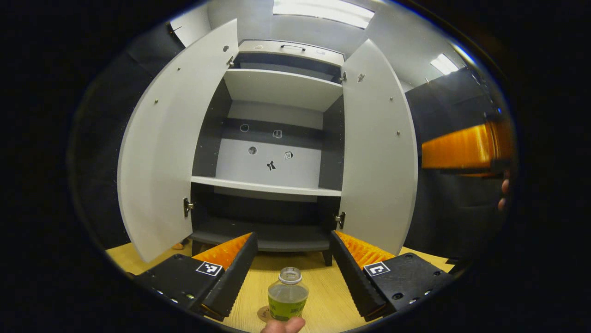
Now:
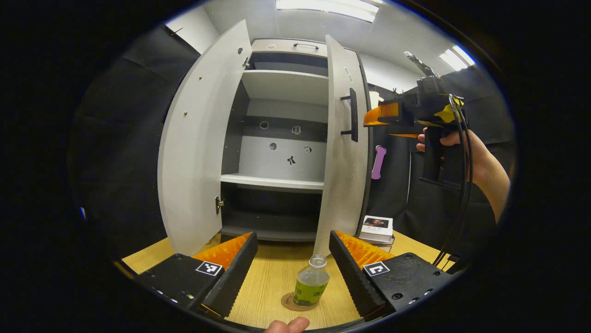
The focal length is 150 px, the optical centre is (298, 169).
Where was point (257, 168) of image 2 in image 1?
[235, 172]
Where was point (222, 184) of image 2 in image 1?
[193, 185]
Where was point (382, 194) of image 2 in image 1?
hidden
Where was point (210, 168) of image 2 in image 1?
[179, 165]
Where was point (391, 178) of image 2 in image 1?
hidden
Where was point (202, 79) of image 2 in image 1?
[180, 70]
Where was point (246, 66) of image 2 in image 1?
[230, 65]
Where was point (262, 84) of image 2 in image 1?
[246, 85]
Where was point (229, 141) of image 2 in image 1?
[206, 142]
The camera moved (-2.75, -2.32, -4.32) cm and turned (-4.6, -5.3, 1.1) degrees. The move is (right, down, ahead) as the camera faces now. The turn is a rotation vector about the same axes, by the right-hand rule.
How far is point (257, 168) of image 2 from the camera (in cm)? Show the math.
Same point in image 1: (235, 172)
Lens distortion: small
With the camera's turn undone = (235, 172) rotated by (4.6, 5.3, -1.1) degrees = (251, 161)
Shift in y = 161 - 168 = -7 px, too small to triangulate
Estimated depth ≈ 68.1 cm
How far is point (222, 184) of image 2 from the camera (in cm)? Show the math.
Same point in image 1: (193, 185)
Lens distortion: too large to triangulate
Estimated depth ≈ 42.8 cm
